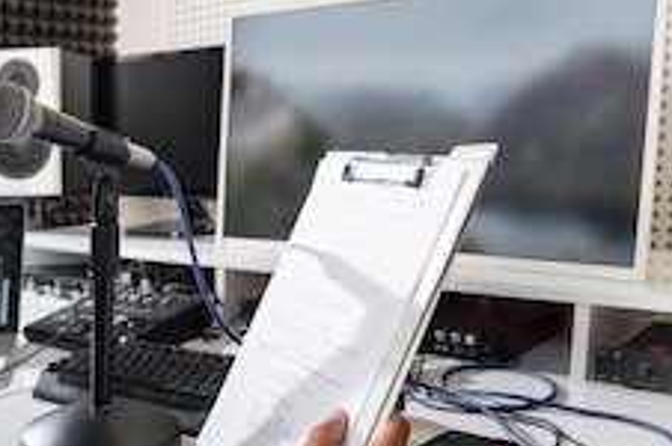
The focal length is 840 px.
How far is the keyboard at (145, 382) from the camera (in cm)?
109.9
